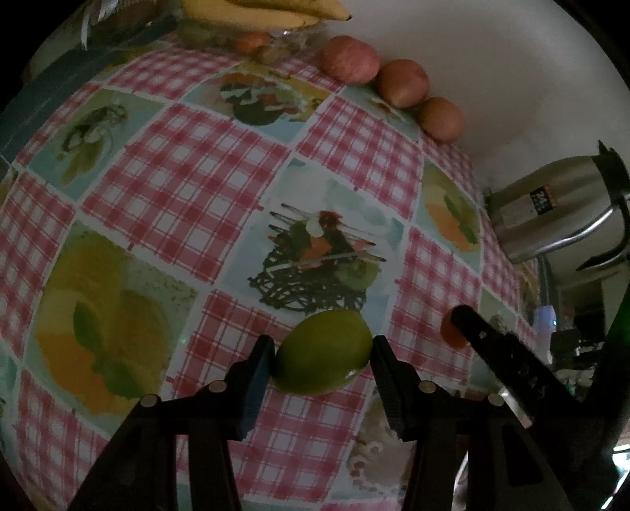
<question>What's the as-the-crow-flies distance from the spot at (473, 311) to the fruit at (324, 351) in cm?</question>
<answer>About 11.6 cm, straight-line.</answer>
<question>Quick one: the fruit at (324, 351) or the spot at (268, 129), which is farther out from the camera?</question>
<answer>Probably the spot at (268, 129).</answer>
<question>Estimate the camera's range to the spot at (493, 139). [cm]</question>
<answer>About 28.4 cm.</answer>
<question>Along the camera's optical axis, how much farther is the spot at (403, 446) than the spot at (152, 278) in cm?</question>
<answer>Roughly 3.6 cm.</answer>
